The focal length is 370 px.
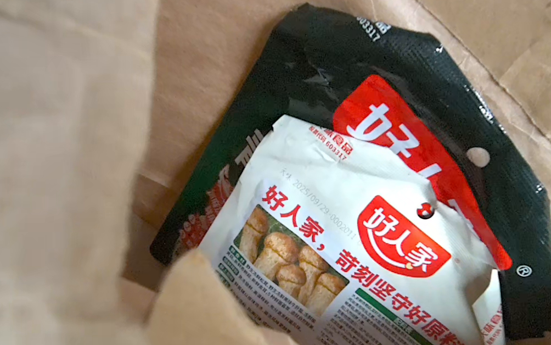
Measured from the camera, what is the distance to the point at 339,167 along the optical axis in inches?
7.50

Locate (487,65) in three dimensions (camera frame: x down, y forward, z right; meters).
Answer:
(-0.047, 0.176, 0.102)

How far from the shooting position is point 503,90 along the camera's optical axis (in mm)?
155

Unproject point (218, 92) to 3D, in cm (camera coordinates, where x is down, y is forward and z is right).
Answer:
(-3.8, 20.5, -2.9)

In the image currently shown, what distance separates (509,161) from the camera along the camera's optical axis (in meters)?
0.17

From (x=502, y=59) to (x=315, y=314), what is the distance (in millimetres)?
149

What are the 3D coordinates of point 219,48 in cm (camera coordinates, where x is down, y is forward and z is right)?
(-4.7, 16.5, -2.3)

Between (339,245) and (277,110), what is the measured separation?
74 millimetres

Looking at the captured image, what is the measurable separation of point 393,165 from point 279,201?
0.204 feet

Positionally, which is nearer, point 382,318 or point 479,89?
point 479,89

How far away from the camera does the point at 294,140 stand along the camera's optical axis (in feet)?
0.64

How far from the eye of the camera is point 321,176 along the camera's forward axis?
0.19 meters

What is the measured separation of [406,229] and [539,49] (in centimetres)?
9.3

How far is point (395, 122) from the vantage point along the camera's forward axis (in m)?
0.18

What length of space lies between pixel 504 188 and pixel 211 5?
0.515ft

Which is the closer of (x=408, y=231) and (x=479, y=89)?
(x=479, y=89)

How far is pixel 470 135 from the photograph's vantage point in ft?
0.57

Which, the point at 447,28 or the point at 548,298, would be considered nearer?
the point at 447,28

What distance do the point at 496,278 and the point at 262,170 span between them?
0.462ft

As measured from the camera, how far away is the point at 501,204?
180 millimetres

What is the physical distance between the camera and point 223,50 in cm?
16.6
